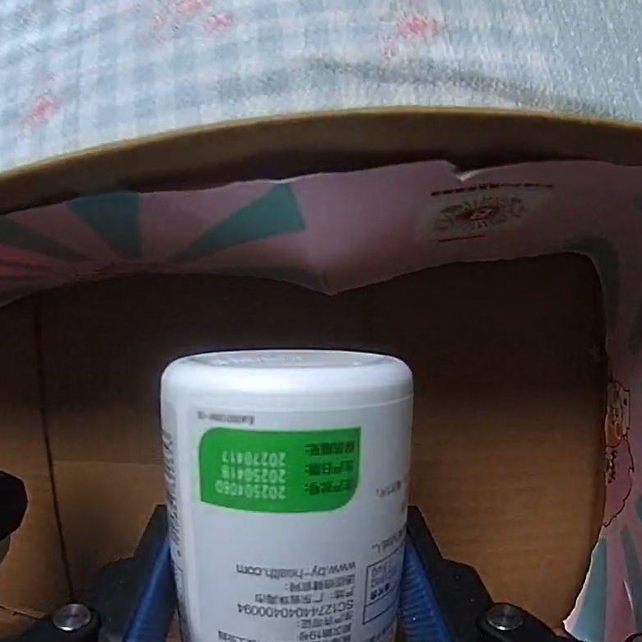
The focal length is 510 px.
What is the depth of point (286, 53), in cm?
15.9
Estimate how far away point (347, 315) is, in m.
0.165
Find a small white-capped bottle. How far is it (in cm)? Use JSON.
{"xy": [284, 448], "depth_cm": 7.8}
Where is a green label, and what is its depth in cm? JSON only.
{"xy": [248, 470], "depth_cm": 7.9}
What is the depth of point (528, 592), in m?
0.163
